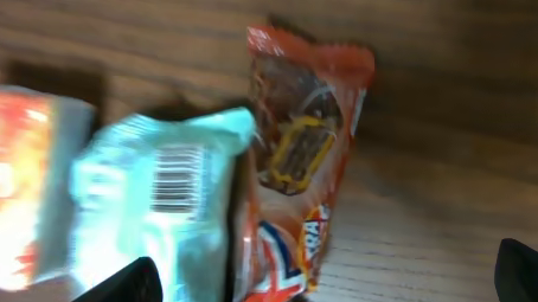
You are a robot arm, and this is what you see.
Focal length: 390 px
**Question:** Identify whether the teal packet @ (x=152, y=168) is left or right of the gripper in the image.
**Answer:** left

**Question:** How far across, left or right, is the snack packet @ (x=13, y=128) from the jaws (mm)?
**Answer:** 112 mm left

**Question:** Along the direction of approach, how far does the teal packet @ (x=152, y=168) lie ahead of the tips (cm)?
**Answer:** 4.1 cm

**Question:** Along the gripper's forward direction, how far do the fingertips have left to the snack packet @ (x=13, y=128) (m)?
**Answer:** 0.057 m

